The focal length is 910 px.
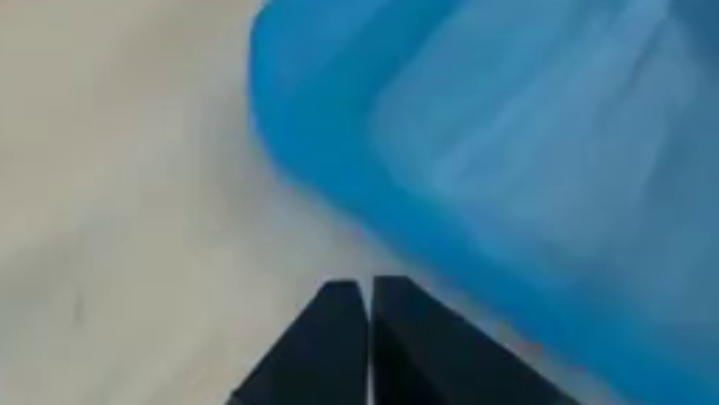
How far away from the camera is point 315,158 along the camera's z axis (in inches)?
7.01

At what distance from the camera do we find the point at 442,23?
0.209 meters

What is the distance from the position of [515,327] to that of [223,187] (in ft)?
0.199

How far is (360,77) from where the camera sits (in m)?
0.193

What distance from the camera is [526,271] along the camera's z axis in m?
0.180

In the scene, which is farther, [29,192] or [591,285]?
[591,285]

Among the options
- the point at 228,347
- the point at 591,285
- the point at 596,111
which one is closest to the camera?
the point at 228,347

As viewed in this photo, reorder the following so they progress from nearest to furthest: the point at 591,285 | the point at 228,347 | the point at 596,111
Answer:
the point at 228,347, the point at 591,285, the point at 596,111

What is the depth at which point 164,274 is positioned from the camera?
0.525 feet

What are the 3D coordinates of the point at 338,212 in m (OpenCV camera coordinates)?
(-0.005, 0.002, 0.177)

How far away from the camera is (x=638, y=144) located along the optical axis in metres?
0.209

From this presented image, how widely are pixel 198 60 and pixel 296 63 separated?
2.0 centimetres

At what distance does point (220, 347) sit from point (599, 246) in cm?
8.2

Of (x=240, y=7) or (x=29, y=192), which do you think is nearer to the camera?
(x=29, y=192)

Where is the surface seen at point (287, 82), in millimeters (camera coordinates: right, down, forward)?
(-15, -24, 184)

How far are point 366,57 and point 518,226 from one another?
48mm

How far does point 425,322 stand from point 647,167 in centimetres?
12.9

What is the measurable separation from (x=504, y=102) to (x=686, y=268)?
2.00 inches

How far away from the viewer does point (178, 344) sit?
0.155 meters

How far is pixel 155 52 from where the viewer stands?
0.183 metres

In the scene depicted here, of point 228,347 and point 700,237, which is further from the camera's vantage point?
point 700,237

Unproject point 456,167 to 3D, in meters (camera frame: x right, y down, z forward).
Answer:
(0.019, -0.007, 0.190)

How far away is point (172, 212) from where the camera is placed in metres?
0.166
